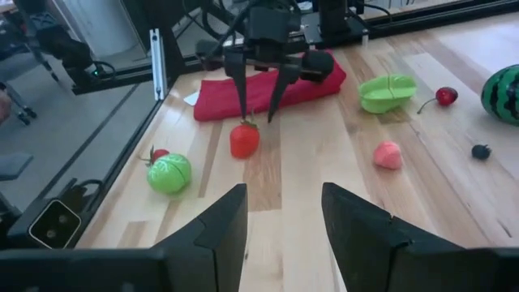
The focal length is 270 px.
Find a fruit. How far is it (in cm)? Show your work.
Position in the image: (170, 169)
Endpoints: (147, 173), (190, 173)
Size in the image = 190 - 147 = 43 px
Physical size ~ 4.8 cm
Distance = focal length * physical size / size in the image = 270 * 4.8 / 43 = 30.1 cm
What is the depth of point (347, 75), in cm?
45.2
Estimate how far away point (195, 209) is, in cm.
29.2
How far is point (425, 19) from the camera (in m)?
0.528
